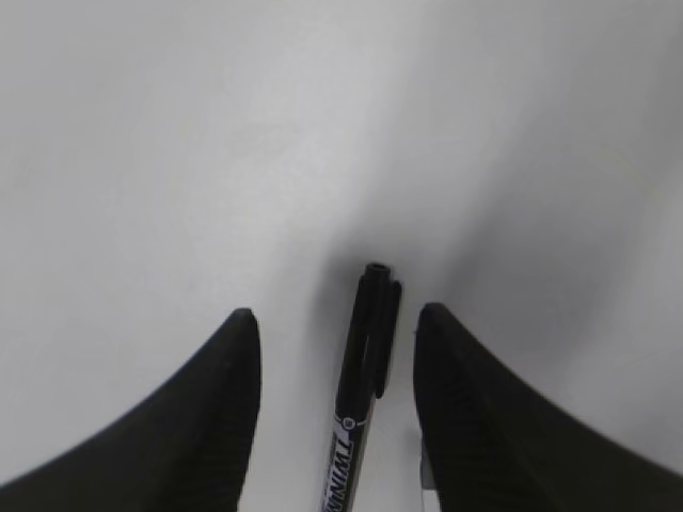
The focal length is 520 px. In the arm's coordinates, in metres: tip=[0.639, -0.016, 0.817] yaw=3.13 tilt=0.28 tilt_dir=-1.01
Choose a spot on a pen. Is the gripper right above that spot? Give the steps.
Pen: at (363, 373)
Spot straight below the gripper: (353, 300)
Offset right in the image ≈ 0.003 m
Offset up in the image ≈ -0.022 m
Image right, in the arm's axes = (cos(yaw), sin(yaw)) = (cos(3.13), sin(3.13)) = (-1.000, 0.012)
Image up, in the arm's axes = (-sin(yaw), cos(yaw)) = (-0.012, -1.000)
Move = offset right × image right + offset up × image up = 0.003 × (-1.000, 0.012) + (-0.022) × (-0.012, -1.000) = (-0.003, 0.022) m
Target = tip + move = (0.639, -0.016) + (-0.003, 0.022) = (0.636, 0.006) m
Length of the move = √((-0.003)² + 0.022²) = 0.022 m
Lined up (within 0.02 m)? 0.022 ≥ 0.02, so no
